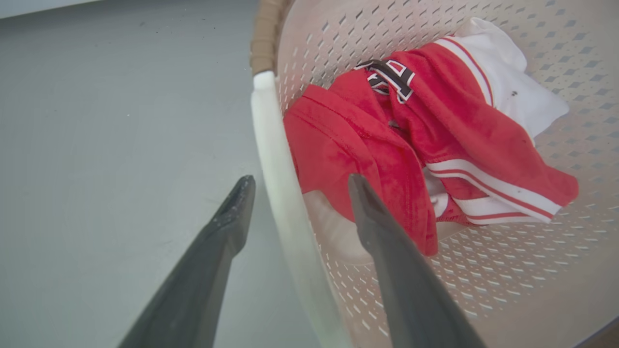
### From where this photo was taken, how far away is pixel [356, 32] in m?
0.182 m.

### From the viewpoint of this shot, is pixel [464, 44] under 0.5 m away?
Yes.

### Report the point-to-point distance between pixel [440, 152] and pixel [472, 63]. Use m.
0.081 m.

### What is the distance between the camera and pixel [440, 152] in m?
0.197 m.

